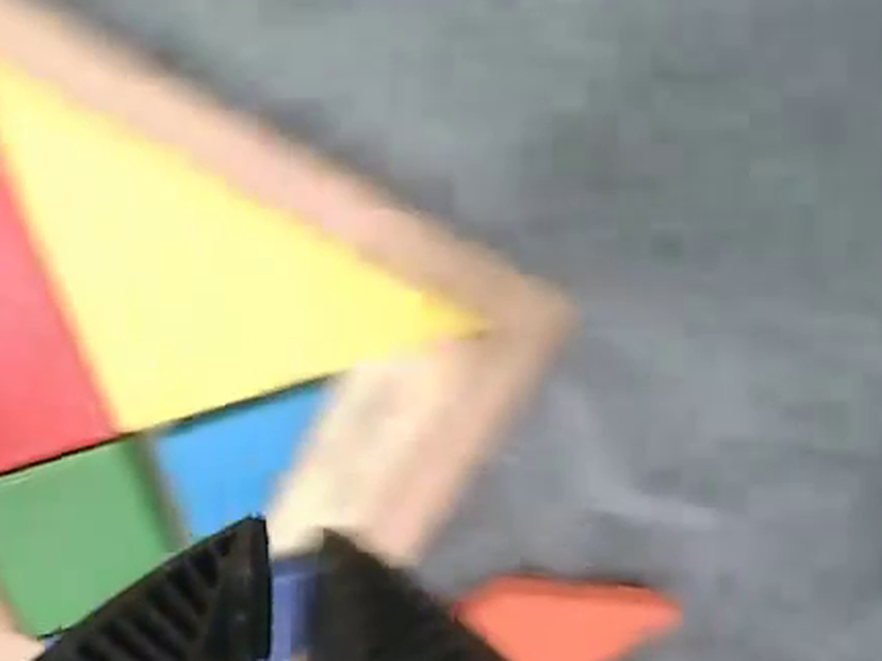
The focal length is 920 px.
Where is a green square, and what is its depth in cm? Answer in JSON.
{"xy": [66, 529], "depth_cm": 18.2}
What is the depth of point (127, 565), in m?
0.185
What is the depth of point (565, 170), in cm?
16.5
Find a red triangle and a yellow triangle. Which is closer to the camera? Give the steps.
Red triangle: at (561, 631), depth ~ 19.2 cm
Yellow triangle: at (207, 301), depth ~ 16.7 cm
Depths: 16.7 < 19.2
Closer: yellow triangle
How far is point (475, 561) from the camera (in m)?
0.195
